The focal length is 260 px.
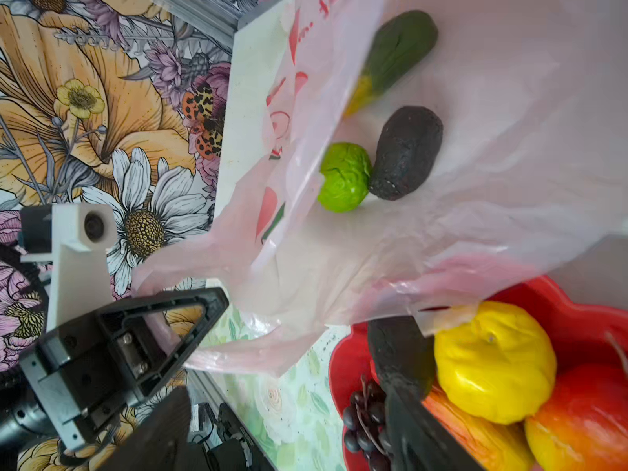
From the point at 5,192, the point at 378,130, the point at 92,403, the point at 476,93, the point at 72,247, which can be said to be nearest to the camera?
the point at 92,403

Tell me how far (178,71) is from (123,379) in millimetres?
602

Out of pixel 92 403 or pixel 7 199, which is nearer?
pixel 92 403

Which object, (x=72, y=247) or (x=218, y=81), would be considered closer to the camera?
(x=72, y=247)

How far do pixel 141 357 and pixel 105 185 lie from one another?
47.6cm

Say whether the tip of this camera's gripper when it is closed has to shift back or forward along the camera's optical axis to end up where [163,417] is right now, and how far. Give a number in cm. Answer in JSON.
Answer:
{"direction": "back", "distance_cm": 2.3}

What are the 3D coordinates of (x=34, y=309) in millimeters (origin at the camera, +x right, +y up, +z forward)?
(-525, -129, 440)

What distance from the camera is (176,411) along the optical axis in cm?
7.4

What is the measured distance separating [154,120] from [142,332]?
518 millimetres

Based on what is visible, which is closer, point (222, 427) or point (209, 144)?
point (222, 427)

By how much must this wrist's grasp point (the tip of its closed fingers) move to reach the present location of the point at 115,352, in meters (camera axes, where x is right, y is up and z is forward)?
(-0.120, -0.017, 0.067)

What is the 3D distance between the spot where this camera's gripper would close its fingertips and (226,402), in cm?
53.6

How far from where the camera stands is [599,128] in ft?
0.67

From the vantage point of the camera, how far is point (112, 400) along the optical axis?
0.15m

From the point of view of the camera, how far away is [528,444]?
0.18 m

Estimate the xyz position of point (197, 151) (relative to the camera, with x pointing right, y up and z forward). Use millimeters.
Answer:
(-281, 186, 613)

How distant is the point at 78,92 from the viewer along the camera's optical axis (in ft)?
1.46

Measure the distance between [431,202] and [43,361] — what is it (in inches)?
12.49

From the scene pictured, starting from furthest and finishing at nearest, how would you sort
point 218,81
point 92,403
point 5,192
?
point 218,81 → point 5,192 → point 92,403

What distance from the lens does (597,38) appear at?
0.21 metres

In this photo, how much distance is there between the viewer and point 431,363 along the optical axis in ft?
0.66

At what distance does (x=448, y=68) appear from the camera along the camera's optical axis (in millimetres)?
271

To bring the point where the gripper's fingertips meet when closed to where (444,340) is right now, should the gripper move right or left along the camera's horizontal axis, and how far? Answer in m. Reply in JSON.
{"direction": "right", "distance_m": 0.100}

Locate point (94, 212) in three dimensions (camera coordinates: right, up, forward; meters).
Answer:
(-0.156, 0.016, 0.174)

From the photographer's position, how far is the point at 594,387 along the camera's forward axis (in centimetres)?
16.4

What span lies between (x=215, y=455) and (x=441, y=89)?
57.6cm

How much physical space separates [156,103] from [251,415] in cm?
61.3
